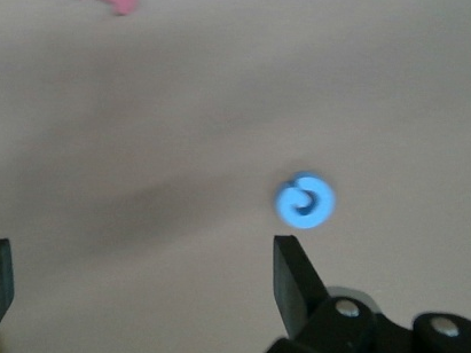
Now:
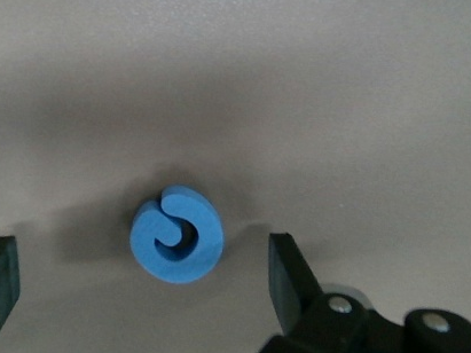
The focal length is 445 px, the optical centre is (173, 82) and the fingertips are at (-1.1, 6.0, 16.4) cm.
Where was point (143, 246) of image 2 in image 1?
[284, 208]
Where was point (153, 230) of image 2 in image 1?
[289, 199]
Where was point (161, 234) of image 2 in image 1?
[295, 201]
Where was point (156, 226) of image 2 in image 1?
[291, 196]
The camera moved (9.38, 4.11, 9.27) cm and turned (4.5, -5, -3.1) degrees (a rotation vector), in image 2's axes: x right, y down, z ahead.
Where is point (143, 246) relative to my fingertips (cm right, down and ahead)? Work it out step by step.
Same point in image 1: (284, 208)
Lens distortion: small
Corrected for the turn = (284, 208) rotated by (-4.5, 5, 3.1) degrees = (321, 258)
Disparity in x = 321 - 143 = 178 px
Pixels from centre = 321 - 173 = 148 px
Depth = (focal length × move right - pixels from centre × move ahead) / disparity = (445 × 9.38 - 148 × 9.27) / 178 = (4174.1 - 1371.96) / 178 = 2802.14 / 178 = 15.7 cm
Right of the camera = (x - centre x) × depth / focal length = (143 - 173) × 15.7 / 445 = -1.1 cm
Down from the camera = (y - centre y) × depth / focal length = (246 - 82) × 15.7 / 445 = 5.8 cm
From the fingertips = (right, down, depth) - fingertips = (-1.1, 5.8, 15.7) - (-1.1, 6.0, 16.4) = (0.0, -0.2, -0.7) cm
If I closed now, would that point be between the fingertips? yes
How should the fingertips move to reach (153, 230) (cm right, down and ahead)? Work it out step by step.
Same point in image 1: (289, 199)
Lens distortion: small
Corrected for the turn = (289, 199) rotated by (-4.5, 5, 3.1) degrees = (327, 249)
Disparity in x = 327 - 153 = 174 px
Pixels from centre = 327 - 173 = 154 px
Depth = (focal length × move right - pixels from centre × move ahead) / disparity = (445 × 9.38 - 154 × 9.27) / 174 = (4174.1 - 1427.58) / 174 = 2746.52 / 174 = 15.8 cm
Right of the camera = (x - centre x) × depth / focal length = (153 - 173) × 15.8 / 445 = -0.7 cm
Down from the camera = (y - centre y) × depth / focal length = (230 - 82) × 15.8 / 445 = 5.3 cm
From the fingertips = (right, down, depth) - fingertips = (-0.7, 5.3, 15.8) - (-1.1, 6.0, 16.4) = (0.4, -0.7, -0.6) cm
If I closed now, would that point be between the fingertips? yes
